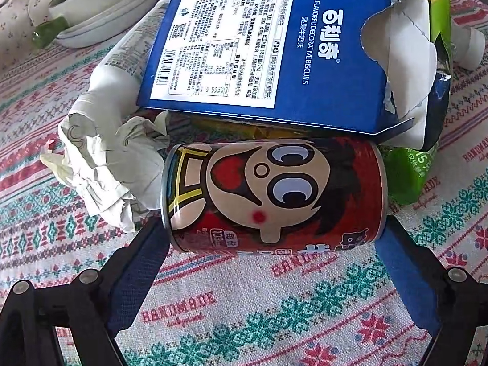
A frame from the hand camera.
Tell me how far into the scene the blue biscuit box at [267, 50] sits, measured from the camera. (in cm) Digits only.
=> 13.3
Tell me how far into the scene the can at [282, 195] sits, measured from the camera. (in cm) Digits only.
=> 9.5
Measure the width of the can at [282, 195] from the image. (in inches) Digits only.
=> 1.8
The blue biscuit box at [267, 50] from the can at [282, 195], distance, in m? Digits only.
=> 0.076
